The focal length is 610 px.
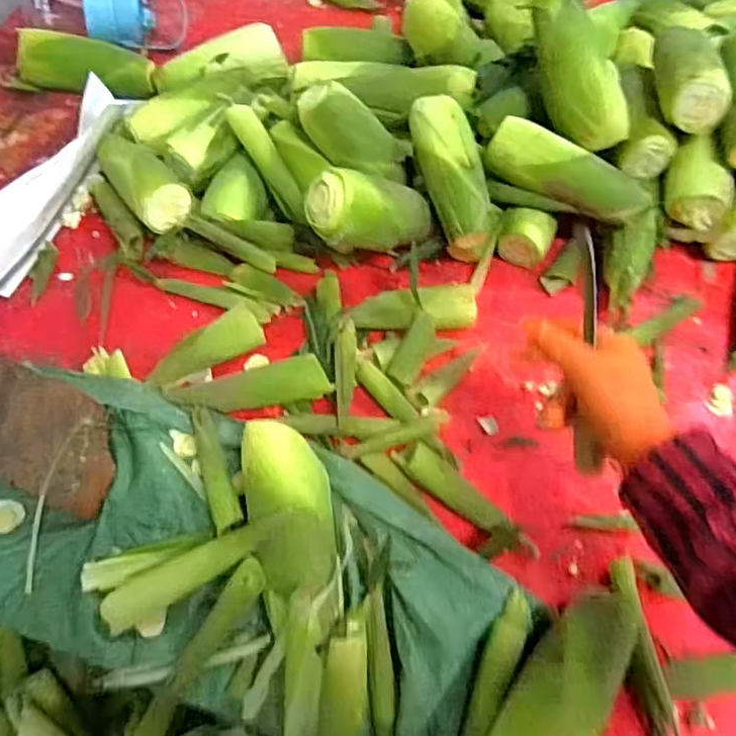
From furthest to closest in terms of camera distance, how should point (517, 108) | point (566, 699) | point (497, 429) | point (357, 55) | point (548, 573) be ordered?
1. point (357, 55)
2. point (517, 108)
3. point (497, 429)
4. point (548, 573)
5. point (566, 699)

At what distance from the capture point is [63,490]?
22.87 inches

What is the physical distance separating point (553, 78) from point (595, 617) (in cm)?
56.3

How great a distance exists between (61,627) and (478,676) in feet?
1.261

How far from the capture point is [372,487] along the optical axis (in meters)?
0.609

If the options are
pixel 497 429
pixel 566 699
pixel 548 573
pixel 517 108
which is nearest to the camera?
pixel 566 699

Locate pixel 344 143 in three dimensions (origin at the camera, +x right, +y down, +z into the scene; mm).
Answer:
(-29, -268, 705)

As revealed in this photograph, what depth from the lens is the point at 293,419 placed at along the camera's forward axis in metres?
0.650

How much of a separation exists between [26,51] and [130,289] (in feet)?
1.335

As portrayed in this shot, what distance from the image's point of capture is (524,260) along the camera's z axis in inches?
28.89

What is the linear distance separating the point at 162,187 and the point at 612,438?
22.12 inches

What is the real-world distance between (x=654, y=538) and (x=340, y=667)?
0.271m

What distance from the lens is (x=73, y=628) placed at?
573 millimetres

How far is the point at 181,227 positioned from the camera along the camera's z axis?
2.384 ft

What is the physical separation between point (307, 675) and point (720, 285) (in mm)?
647

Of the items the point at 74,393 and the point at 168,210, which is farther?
the point at 168,210

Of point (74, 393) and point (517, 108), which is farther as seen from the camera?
point (517, 108)

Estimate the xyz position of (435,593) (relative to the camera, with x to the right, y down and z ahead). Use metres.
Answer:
(0.058, 0.197, 0.545)

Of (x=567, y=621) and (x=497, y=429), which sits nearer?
(x=567, y=621)

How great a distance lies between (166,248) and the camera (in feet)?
2.380

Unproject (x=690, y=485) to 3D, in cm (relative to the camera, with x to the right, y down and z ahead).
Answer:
(21.0, 7.6, 40.3)

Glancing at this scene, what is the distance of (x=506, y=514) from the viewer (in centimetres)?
60.0

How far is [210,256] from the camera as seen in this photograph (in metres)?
0.737
